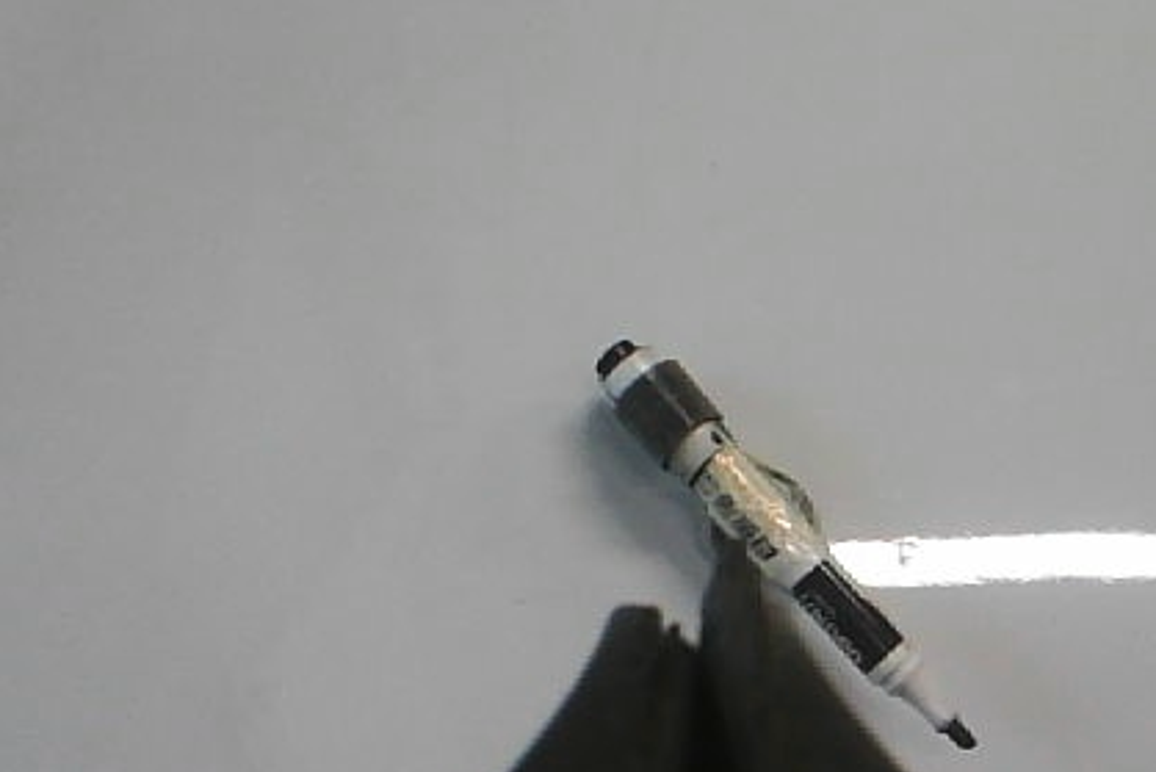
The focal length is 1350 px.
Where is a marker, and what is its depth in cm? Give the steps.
Position in the image: (681, 427)
Opposite edges: (609, 349), (972, 733)
Size in pixels = √((972 - 609)² + (733 - 349)²) = 528 px
Physical size ≈ 13.6 cm
Distance = focal length × physical size / size in pixels = 1350 × 13.6 / 528 = 34.8 cm
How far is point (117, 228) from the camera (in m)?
0.388
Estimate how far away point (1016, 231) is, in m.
0.390
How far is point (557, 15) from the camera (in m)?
0.403
